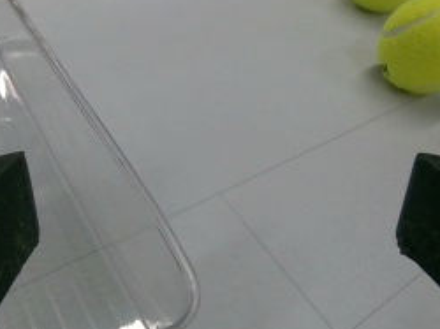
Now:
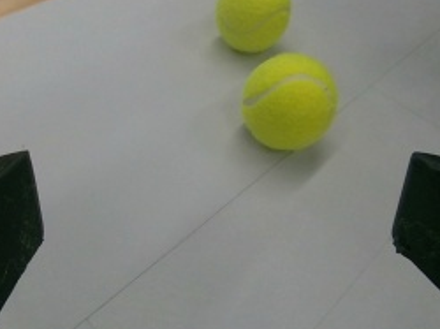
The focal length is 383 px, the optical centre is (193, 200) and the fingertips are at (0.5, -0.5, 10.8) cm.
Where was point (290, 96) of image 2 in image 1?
out of view
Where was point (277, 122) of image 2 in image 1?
[425, 51]
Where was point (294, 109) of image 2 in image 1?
out of view
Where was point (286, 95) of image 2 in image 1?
out of view
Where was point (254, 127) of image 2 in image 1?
[392, 59]
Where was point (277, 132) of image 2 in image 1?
[420, 64]
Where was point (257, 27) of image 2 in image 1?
out of view
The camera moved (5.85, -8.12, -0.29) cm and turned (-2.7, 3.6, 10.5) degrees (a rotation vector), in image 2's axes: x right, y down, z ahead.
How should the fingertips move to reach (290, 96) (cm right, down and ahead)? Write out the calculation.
Same point in image 1: out of view, so can't triangulate
Depth by eye ≈ 24.3 cm
Right of the camera = (x - centre x) * depth / focal length = (290 - 193) * 24.3 / 383 = 6.2 cm
Down from the camera = (y - centre y) * depth / focal length = (96 - 200) * 24.3 / 383 = -6.6 cm
From the fingertips = (right, down, depth) - fingertips = (6.2, -6.6, 24.3) - (0.5, -0.5, 10.8) = (5.7, -6.1, 13.5) cm
Between the fingers? no
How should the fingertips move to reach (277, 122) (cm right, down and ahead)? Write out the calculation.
Same point in image 1: (425, 51)
Lens distortion: small
With the camera's turn undone = (425, 51) rotated by (2.7, -3.6, -10.5) degrees = (366, -2)
Shift in y = -2 - 122 = -124 px
Pixels from centre = -2 - 200 = -202 px
Depth = (focal length * move down - pixels from centre * move ahead) / shift = (383 * (-8.12) - (-202) * (-0.29)) / (-124) = (-3109.96 - 58.58) / (-124) = -3168.54 / (-124) = 25.6 cm
Right of the camera = (x - centre x) * depth / focal length = (277 - 193) * 25.6 / 383 = 5.6 cm
Down from the camera = (y - centre y) * depth / focal length = (122 - 200) * 25.6 / 383 = -5.2 cm
From the fingertips = (right, down, depth) - fingertips = (5.6, -5.2, 25.6) - (0.5, -0.5, 10.8) = (5.1, -4.7, 14.8) cm
Between the fingers? no
